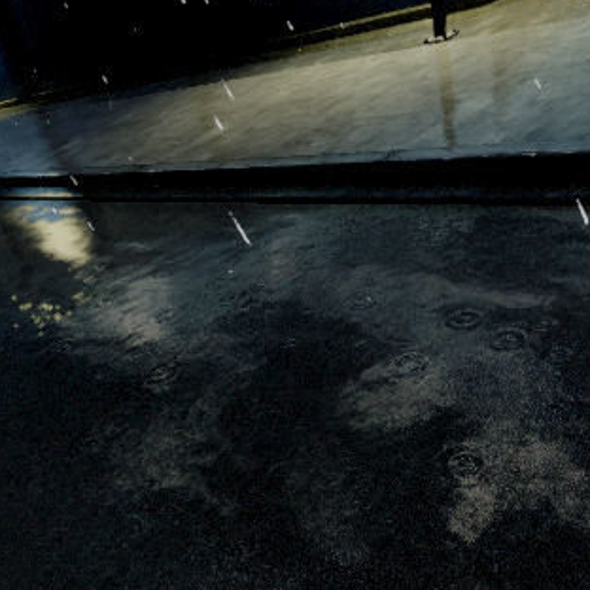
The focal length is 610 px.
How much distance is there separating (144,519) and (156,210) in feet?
19.6

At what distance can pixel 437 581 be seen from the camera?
8.39 feet

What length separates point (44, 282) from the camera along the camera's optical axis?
735cm

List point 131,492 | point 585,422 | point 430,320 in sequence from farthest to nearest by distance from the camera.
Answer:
1. point 430,320
2. point 131,492
3. point 585,422

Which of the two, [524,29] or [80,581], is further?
[524,29]

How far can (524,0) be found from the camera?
1382 cm

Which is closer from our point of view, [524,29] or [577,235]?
[577,235]

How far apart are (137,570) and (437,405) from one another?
6.49 ft

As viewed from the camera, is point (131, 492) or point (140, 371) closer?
point (131, 492)

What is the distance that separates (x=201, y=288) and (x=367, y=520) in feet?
11.5

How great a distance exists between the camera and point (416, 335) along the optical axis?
434cm

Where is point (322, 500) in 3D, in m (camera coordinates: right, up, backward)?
(0.15, -1.12, -3.15)

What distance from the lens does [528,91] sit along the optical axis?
7.74 metres

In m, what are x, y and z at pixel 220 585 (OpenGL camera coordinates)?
(-0.37, -1.44, -2.78)

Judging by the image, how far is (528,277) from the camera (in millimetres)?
4671

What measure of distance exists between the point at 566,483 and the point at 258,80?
40.4 ft

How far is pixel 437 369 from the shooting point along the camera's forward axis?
3.94 metres

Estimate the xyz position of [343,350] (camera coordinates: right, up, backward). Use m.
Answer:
(0.34, -0.43, -4.40)

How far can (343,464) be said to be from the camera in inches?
132

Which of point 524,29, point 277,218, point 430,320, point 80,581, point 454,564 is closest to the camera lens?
point 454,564

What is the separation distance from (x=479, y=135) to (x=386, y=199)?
1195 millimetres

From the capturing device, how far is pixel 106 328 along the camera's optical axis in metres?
5.76

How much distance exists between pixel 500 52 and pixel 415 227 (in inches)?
202
